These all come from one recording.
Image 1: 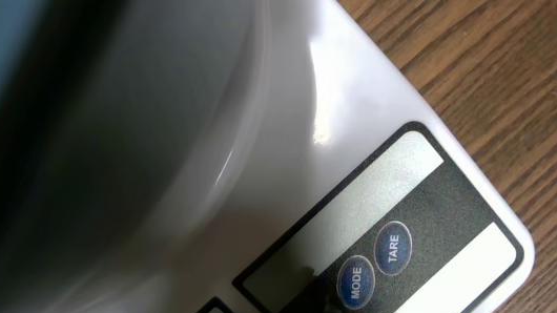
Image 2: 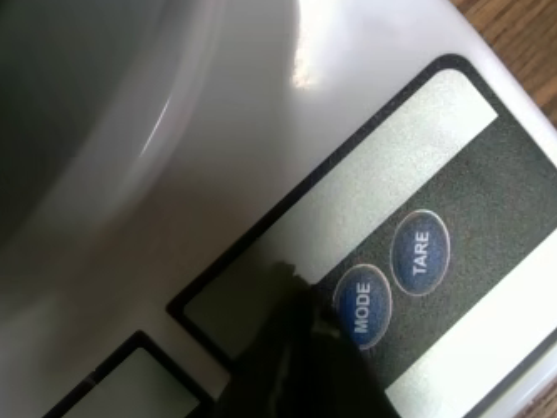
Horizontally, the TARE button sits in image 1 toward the right.
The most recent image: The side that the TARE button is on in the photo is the right.
